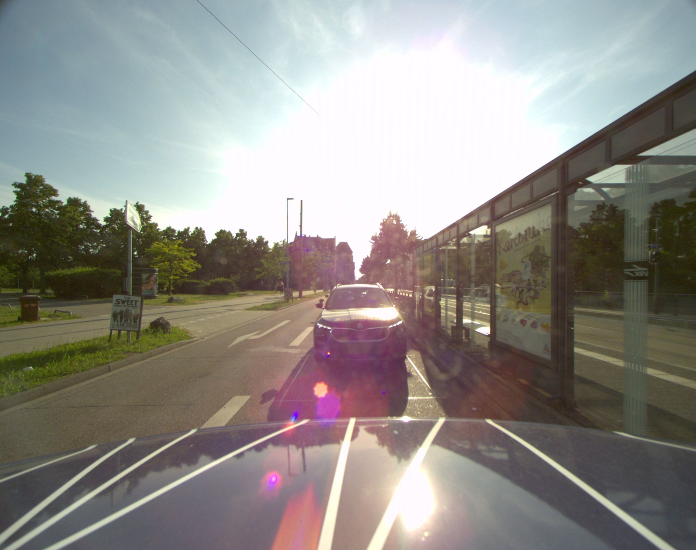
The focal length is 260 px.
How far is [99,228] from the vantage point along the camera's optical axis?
40152mm

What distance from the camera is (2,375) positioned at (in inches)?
182

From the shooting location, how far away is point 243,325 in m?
11.1

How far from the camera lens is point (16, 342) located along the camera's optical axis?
7.06 metres

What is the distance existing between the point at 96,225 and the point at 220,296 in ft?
89.1

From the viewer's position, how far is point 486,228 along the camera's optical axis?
4112mm

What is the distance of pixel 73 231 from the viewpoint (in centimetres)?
3860

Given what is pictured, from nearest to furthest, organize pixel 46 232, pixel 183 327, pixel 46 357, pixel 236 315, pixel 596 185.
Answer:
pixel 596 185 → pixel 46 357 → pixel 183 327 → pixel 236 315 → pixel 46 232

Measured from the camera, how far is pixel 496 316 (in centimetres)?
376

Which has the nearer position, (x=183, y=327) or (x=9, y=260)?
(x=183, y=327)

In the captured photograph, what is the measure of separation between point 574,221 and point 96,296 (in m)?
32.4

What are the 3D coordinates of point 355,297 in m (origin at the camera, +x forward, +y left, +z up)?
(5.94, -0.19, -0.52)

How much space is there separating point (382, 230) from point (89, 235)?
130 feet

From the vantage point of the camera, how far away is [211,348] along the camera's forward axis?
7.25 meters

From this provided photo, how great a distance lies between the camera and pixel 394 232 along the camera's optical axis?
662 inches

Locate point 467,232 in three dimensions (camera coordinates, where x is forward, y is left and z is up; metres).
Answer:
(4.82, -2.20, 0.76)

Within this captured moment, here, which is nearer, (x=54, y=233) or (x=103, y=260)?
(x=54, y=233)

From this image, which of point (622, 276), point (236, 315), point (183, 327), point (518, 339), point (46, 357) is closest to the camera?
point (518, 339)

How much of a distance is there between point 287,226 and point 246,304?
7.24 meters

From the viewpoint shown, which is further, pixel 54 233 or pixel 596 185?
pixel 54 233

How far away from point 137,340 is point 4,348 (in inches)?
104

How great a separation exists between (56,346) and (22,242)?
34267 millimetres

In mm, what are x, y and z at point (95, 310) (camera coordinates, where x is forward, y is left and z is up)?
(15196, 14266, -2032)
